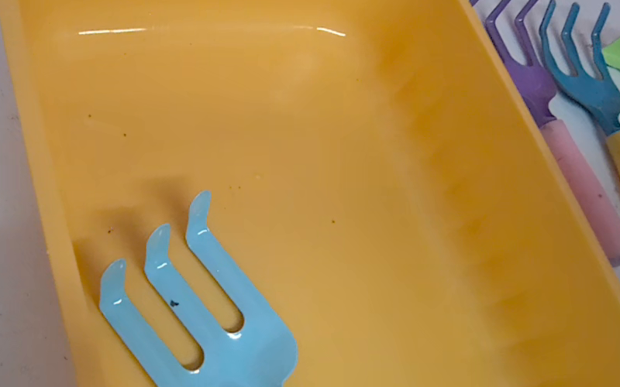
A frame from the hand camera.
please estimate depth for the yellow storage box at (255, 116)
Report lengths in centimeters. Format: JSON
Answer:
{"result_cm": 30.3}
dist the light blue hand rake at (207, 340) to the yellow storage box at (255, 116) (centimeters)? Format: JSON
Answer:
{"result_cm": 12.9}
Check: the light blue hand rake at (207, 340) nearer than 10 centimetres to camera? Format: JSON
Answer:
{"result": false}
